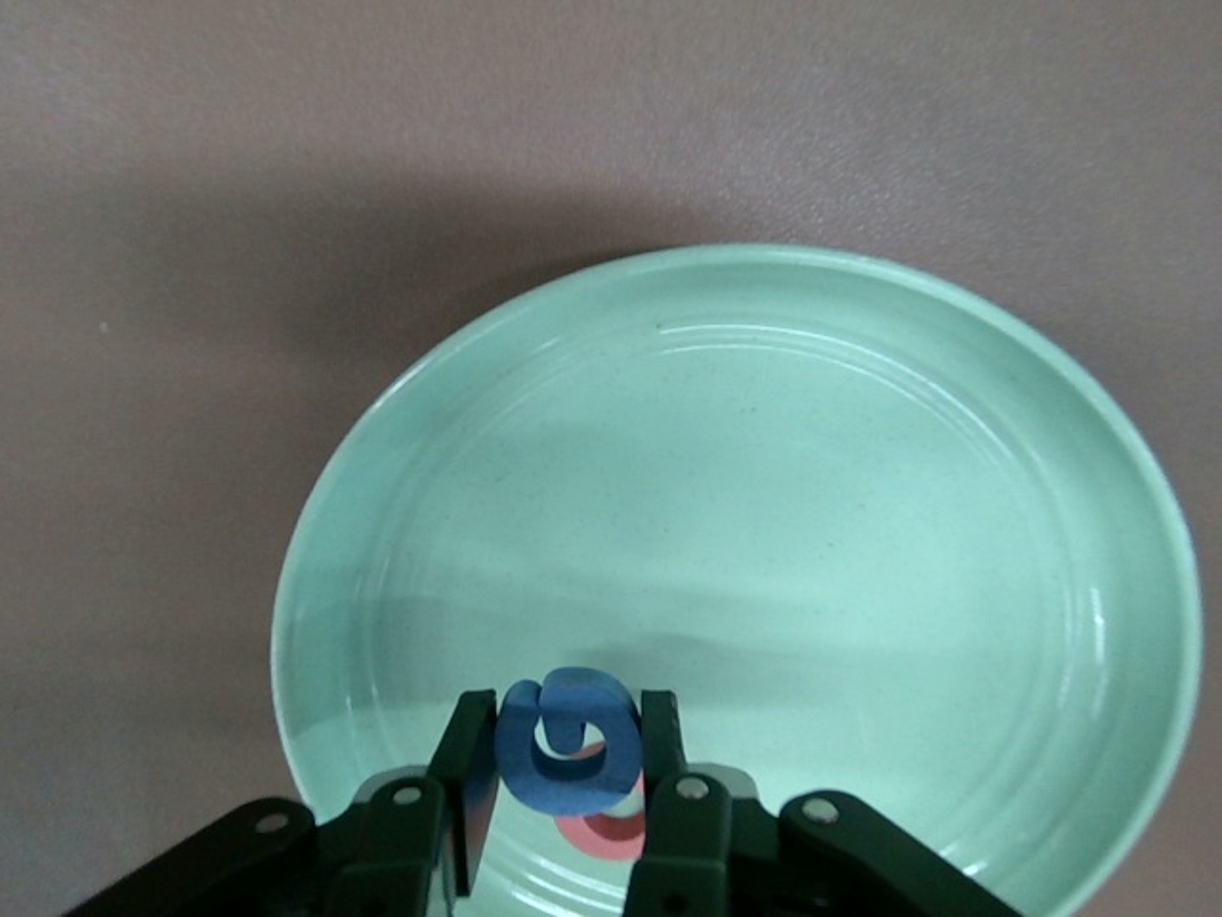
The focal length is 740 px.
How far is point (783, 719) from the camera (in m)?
0.184
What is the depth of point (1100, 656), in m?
0.163
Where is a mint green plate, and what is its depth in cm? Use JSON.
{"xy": [795, 488], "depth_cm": 16.6}
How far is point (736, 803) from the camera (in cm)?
12.1
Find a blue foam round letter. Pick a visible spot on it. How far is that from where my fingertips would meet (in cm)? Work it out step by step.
Where the fingertips would meet: pixel (567, 730), depth: about 16.4 cm
Blue foam round letter: pixel (575, 698), depth: about 14.3 cm
Forward = object depth - fingertip depth = 14.3 - 16.4 = -2.1 cm
Right of the fingertips: about 0.3 cm
Down from the fingertips: about -1.4 cm
Distance = sqrt(forward^2 + right^2 + down^2) = sqrt((-2.1)^2 + 0.3^2 + (-1.4)^2) = 2.5 cm
